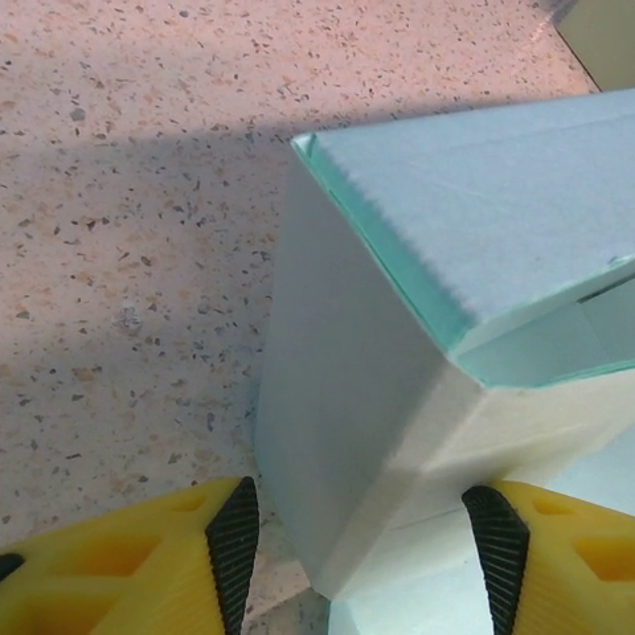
(1) Of two statements, 'the paper box at (x=483, y=310) is left of the centre' and 'the paper box at (x=483, y=310) is right of the centre', which is false, the first or the second?
Solution: The first.
(2) If the goal is to get the pale green box at (x=630, y=42) nearer the photo's vertical midline, should I tap its right or left side?
Solution: Right.
